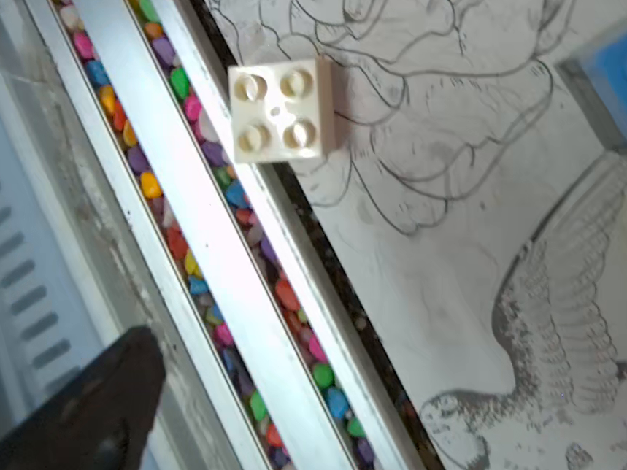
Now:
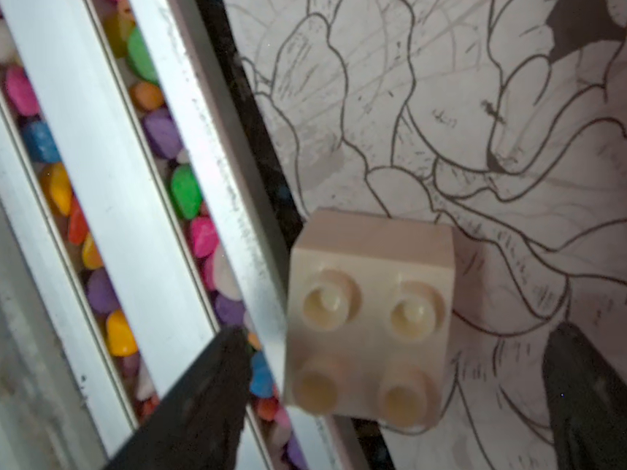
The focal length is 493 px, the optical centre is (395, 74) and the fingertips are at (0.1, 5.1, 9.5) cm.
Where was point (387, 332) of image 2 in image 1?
[282, 98]
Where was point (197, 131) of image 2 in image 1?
[181, 40]
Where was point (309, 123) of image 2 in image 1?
[242, 19]
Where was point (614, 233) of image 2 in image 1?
[425, 42]
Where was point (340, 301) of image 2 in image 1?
[255, 89]
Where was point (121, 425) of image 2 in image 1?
[155, 245]
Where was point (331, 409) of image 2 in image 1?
[257, 156]
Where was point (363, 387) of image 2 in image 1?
[273, 137]
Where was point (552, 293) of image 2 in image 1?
[397, 89]
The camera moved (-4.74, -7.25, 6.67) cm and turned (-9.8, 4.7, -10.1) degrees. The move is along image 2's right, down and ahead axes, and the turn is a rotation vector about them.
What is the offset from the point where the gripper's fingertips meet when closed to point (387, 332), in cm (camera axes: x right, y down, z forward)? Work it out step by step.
Same point in image 1: (282, 98)
Lens distortion: small
Corrected for the turn = (282, 98) rotated by (9.8, -4.7, 10.1) degrees = (242, -11)
Parallax in y = -11 - 332 = -343 px
Pixels from centre = -11 - 74 = -85 px
Depth = (focal length * move down - pixels from centre * move ahead) / parallax = (493 * (-7.25) - (-85) * 6.67) / (-343) = (-3574.25 - (-566.95)) / (-343) = -3007.3 / (-343) = 8.8 cm
Right of the camera ≈ -0.1 cm
Down from the camera ≈ 4.3 cm
From the fingertips = (right, down, depth) - fingertips = (-0.1, 4.3, 8.8) - (0.1, 5.1, 9.5) = (-0.2, -0.8, -0.7) cm
Between the fingers? maybe
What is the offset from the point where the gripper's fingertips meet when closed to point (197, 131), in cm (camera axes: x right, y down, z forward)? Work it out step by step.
Same point in image 1: (181, 40)
Lens distortion: small
Corrected for the turn = (181, 40) rotated by (9.8, -4.7, 10.1) degrees = (141, -94)
Parallax in y = -94 - 131 = -225 px
Pixels from centre = -94 - 74 = -168 px
Depth = (focal length * move down - pixels from centre * move ahead) / parallax = (493 * (-7.25) - (-168) * 6.67) / (-225) = (-3574.25 - (-1120.56)) / (-225) = -2453.69 / (-225) = 10.9 cm
Right of the camera = (x - centre x) * depth / focal length = (197 - 395) * 10.9 / 493 = -4.4 cm
Down from the camera = (y - centre y) * depth / focal length = (131 - 74) * 10.9 / 493 = 1.3 cm
From the fingertips = (right, down, depth) - fingertips = (-4.4, 1.3, 10.9) - (0.1, 5.1, 9.5) = (-4.5, -3.8, 1.4) cm
Between the fingers? no
